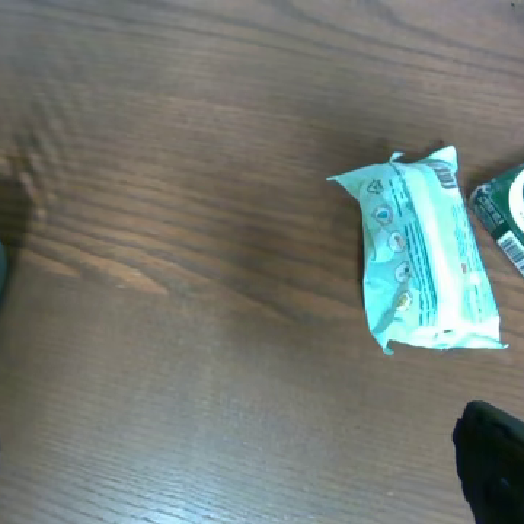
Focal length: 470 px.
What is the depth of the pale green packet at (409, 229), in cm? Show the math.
Physical size ≈ 11.0 cm
Edges: (391, 159), (441, 349)
Size in the image = √((441 - 391)² + (349 - 159)²) = 196 px
Distance = focal length × physical size / size in the image = 470 × 11.0 / 196 = 26.4 cm
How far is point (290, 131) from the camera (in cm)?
32.5
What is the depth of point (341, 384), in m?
0.275
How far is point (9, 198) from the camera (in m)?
0.330
